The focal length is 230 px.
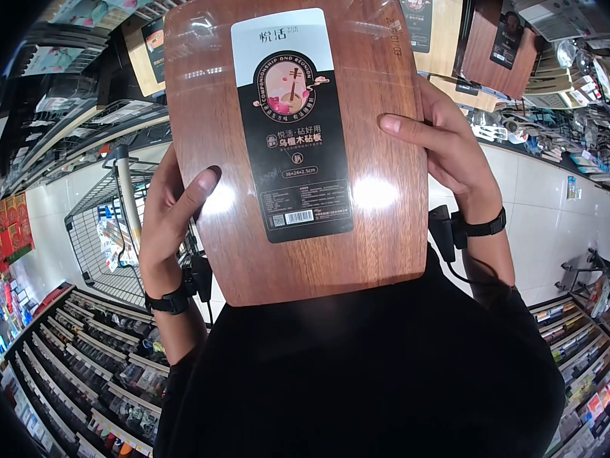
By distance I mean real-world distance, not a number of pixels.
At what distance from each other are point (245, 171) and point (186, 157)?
6.4 centimetres

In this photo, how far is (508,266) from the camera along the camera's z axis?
0.240 meters

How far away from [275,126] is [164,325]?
0.961ft

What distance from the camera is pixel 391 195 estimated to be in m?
0.212

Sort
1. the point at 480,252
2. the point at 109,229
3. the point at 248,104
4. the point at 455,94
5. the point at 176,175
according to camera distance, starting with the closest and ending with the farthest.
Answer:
the point at 248,104, the point at 176,175, the point at 480,252, the point at 455,94, the point at 109,229

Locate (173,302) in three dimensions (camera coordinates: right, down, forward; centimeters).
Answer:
(-17.3, 9.4, 25.9)

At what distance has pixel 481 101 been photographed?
57.0cm

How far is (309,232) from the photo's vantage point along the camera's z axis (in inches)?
8.97

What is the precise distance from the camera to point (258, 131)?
191mm

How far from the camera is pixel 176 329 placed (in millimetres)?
272

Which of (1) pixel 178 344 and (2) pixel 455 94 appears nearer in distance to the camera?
(1) pixel 178 344

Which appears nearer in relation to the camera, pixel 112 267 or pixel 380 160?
pixel 380 160

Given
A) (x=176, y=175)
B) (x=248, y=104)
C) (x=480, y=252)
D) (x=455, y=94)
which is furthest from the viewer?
(x=455, y=94)

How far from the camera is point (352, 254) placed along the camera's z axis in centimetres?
23.6

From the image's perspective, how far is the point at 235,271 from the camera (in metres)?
0.246

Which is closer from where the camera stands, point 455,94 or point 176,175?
point 176,175

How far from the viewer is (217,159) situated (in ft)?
0.658

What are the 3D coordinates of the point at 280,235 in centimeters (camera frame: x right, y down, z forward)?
(-2.4, 0.6, 22.8)

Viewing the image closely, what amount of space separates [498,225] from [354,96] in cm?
21.7

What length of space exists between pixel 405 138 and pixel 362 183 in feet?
0.191

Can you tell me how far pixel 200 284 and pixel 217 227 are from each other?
0.129 m

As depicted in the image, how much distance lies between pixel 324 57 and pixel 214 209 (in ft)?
0.577

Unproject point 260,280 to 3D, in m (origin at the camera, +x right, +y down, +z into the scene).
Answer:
(-0.049, 0.055, 0.249)
